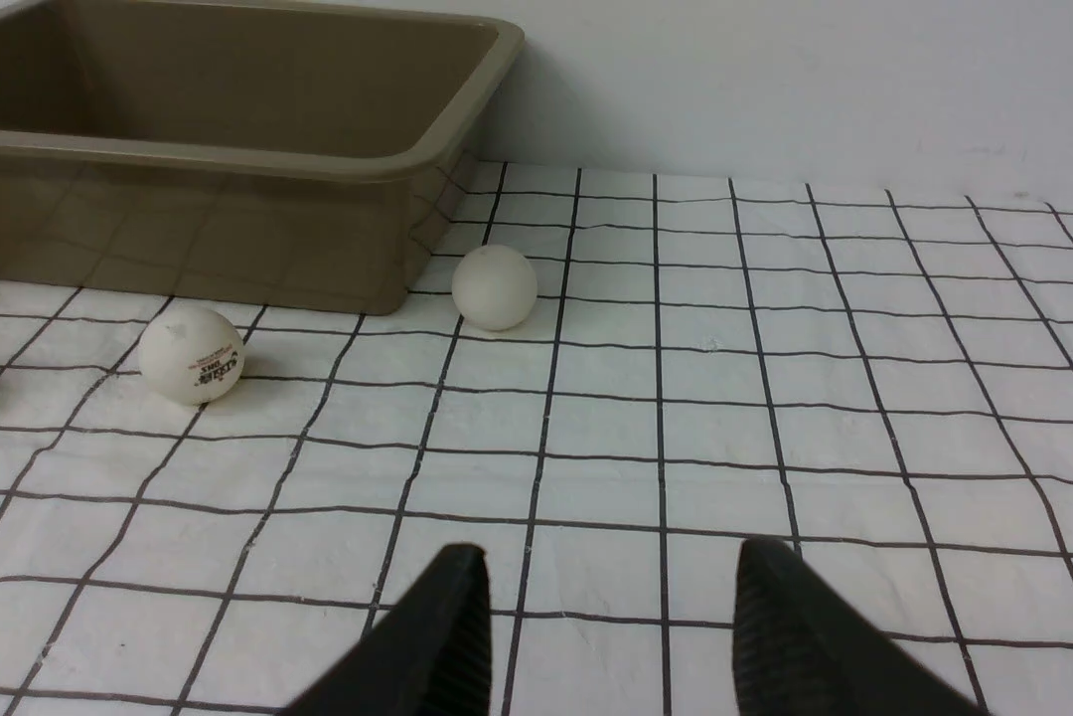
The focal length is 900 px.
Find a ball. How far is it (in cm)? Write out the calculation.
Pixel: (189, 344)
Endpoints: (191, 306), (191, 405)
Span in the image = 405 - 306 = 99 px
Physical span ~ 4.0 cm
Depth = focal length * physical span / span in the image = 900 * 4.0 / 99 = 36.4 cm
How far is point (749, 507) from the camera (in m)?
0.339
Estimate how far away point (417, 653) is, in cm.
8.7
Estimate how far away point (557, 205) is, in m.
0.546
